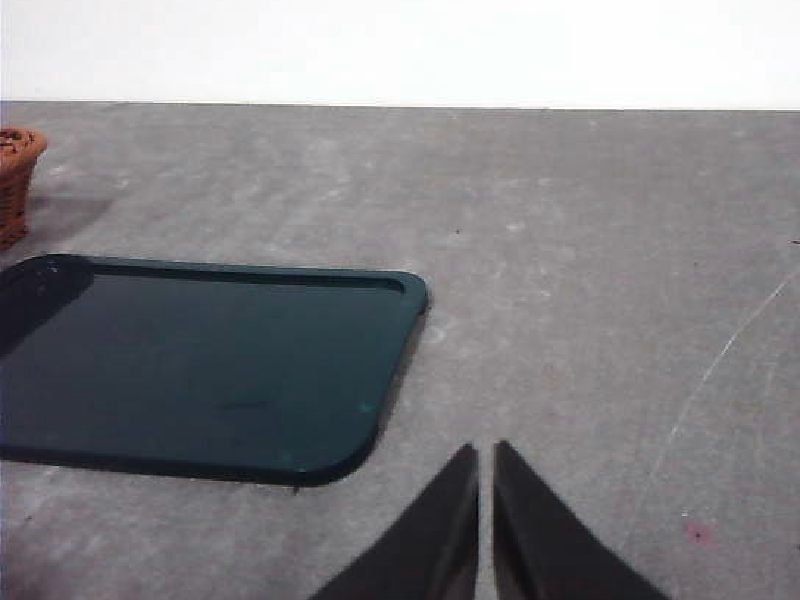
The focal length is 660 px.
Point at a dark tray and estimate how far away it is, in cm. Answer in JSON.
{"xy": [155, 366], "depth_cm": 33.8}
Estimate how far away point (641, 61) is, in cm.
65.5
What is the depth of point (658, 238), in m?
0.445
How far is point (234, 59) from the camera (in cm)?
70.8
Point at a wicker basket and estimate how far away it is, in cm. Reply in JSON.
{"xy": [21, 144], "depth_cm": 44.7}
